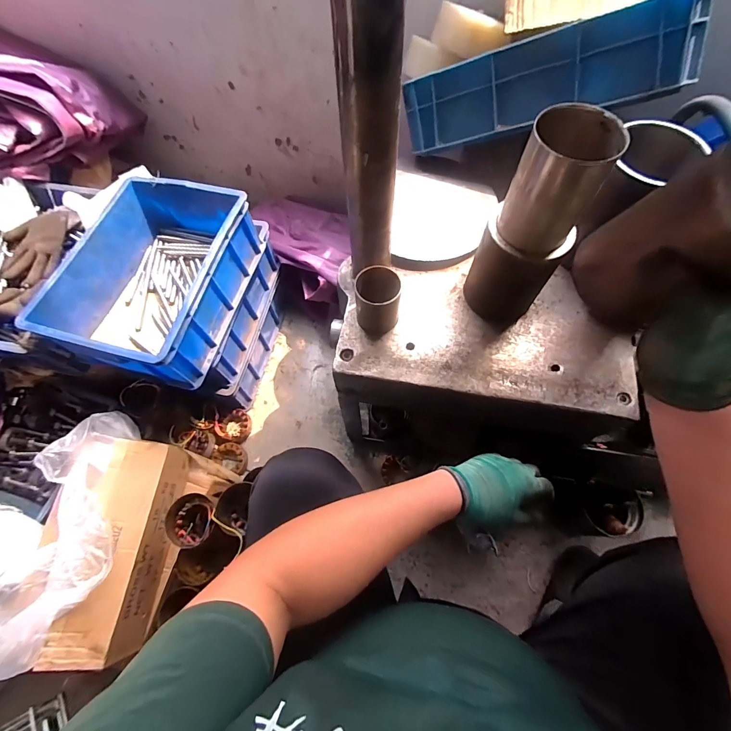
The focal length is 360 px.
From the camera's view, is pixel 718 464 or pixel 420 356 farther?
pixel 420 356

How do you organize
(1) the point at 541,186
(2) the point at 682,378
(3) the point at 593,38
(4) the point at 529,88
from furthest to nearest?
(4) the point at 529,88 → (3) the point at 593,38 → (1) the point at 541,186 → (2) the point at 682,378

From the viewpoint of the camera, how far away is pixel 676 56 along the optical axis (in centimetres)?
51.6

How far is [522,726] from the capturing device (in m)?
0.262

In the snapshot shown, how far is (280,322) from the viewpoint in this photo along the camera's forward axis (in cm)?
110.1

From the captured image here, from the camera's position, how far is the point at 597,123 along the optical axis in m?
0.388

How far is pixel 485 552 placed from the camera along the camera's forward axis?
32.43 inches

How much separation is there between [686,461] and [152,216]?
3.336 feet

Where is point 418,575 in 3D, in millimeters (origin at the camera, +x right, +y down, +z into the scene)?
(120, 479, 825)

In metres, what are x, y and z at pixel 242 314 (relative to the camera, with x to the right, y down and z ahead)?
(-0.298, -0.124, 0.877)

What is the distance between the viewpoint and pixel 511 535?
84.1 centimetres

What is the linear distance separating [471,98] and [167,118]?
88.2 cm

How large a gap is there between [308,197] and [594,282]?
3.473 feet

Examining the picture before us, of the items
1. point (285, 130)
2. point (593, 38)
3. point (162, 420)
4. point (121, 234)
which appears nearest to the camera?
point (593, 38)

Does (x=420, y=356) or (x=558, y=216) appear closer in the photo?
(x=558, y=216)

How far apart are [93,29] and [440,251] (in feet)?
3.226

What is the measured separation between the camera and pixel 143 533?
2.207 ft

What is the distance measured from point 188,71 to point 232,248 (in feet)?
1.827

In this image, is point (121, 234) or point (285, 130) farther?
point (285, 130)

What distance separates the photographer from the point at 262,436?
96.2cm

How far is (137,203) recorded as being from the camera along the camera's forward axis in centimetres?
80.2

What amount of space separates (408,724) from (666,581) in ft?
1.052

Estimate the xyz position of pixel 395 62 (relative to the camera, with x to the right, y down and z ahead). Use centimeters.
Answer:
(2.8, -28.2, 33.7)
